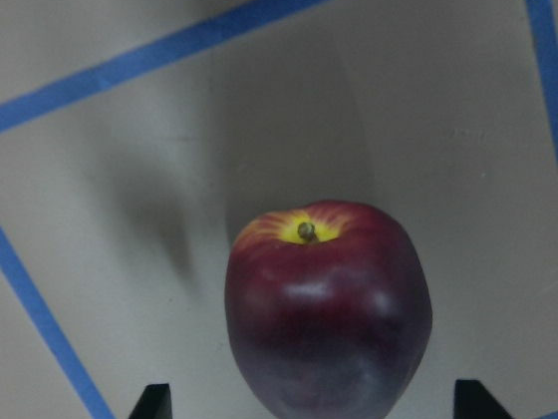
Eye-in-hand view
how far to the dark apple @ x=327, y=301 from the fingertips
Approximately 3.4 centimeters.
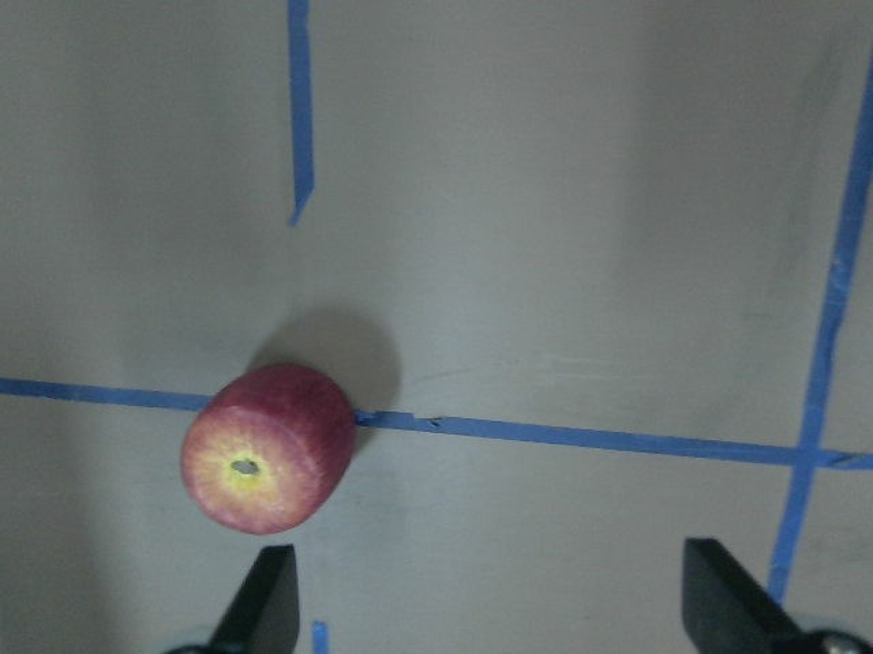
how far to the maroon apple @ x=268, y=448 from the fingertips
Approximately 14.4 centimeters.
